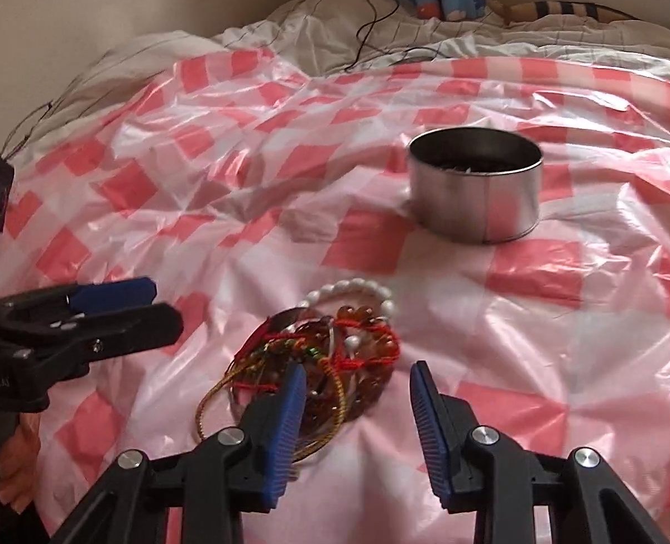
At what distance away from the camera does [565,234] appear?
187 millimetres

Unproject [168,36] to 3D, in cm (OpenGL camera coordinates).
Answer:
(-27.5, 38.1, -40.9)

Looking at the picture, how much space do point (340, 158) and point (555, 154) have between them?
20.4 centimetres

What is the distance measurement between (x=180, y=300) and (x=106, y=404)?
97mm

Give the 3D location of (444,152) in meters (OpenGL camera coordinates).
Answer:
(0.087, 0.098, -0.255)

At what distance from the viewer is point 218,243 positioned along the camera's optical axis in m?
0.294

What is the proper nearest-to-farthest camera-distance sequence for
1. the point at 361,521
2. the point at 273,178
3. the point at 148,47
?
the point at 361,521
the point at 273,178
the point at 148,47

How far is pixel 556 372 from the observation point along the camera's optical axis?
13.1cm

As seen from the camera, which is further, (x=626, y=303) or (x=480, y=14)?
(x=480, y=14)

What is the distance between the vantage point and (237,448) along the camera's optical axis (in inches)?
2.81

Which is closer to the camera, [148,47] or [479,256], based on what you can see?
[479,256]

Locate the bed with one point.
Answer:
[300, 21]

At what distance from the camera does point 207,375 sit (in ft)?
0.601

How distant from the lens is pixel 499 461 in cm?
6.1

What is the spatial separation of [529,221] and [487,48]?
0.587 meters

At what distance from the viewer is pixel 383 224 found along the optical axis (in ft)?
0.783

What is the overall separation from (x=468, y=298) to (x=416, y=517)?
117mm

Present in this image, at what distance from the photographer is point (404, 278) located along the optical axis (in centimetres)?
20.3
